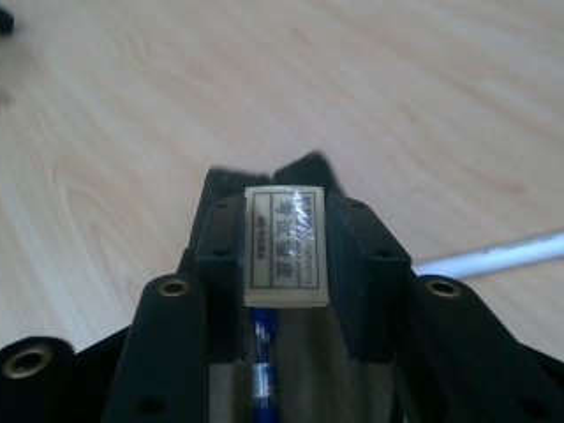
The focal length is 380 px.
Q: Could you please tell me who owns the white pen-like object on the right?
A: I'm sorry, but I can't tell who owns it from the photo.
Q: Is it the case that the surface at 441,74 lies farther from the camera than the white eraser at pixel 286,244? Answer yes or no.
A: yes
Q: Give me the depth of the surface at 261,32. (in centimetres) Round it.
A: About 33 cm.
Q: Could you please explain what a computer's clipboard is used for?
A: It temporarily holds text, images or files that you have copied or cut so that you can paste them elsewhere.
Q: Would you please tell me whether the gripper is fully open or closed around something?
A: The gripper appears to be closed around a small, pale rectangular object.
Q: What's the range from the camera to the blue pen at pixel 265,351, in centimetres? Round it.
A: Close to 21 cm.
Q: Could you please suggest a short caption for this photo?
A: Robot gripper above a wooden surface
